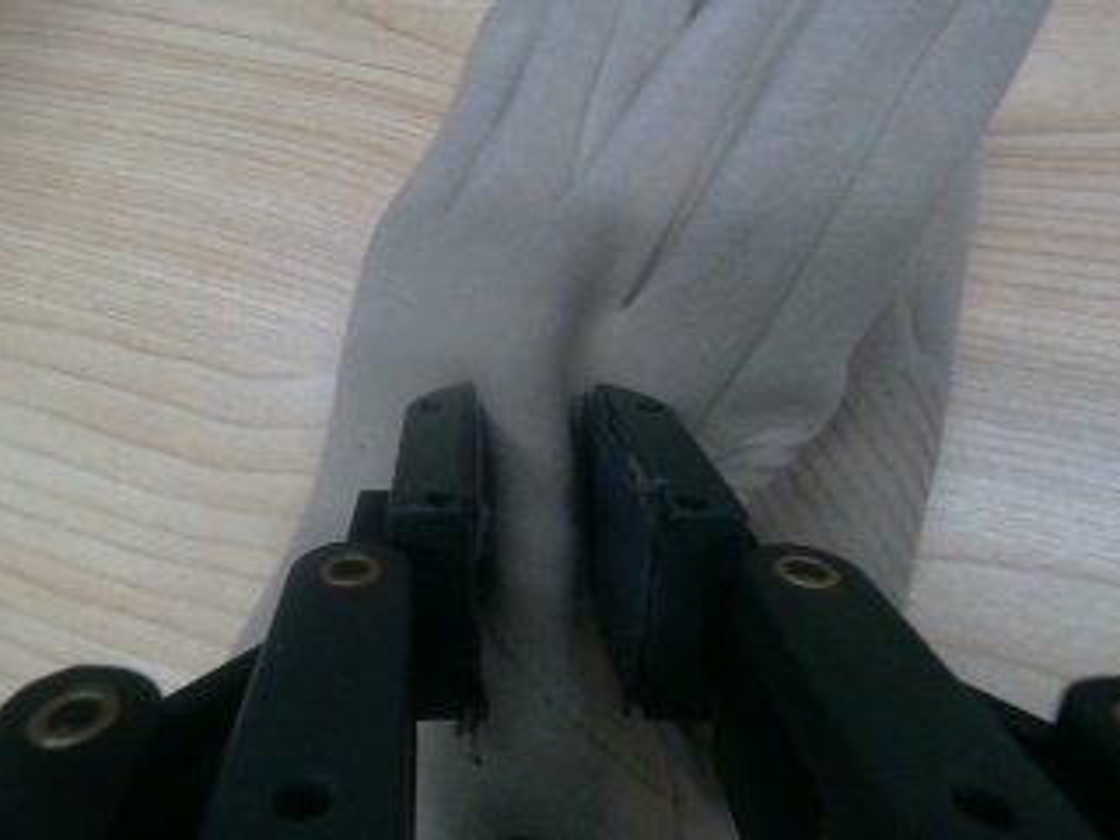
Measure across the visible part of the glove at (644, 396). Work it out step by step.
True size ~ 9.3 cm
Edges: (349, 326), (931, 465)
Apparent size = sqrt((931 - 349)**2 + (465 - 326)**2) = 598 px
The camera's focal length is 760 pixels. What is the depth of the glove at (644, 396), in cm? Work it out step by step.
Distance = focal length * true size / apparent size = 760 * 9.3 / 598 = 11.8 cm
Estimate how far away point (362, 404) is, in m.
0.125
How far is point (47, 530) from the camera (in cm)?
14.2
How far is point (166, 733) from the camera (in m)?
0.058
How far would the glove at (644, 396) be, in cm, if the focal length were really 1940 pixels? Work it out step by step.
Distance = focal length * true size / apparent size = 1940 * 9.3 / 598 = 30.2 cm
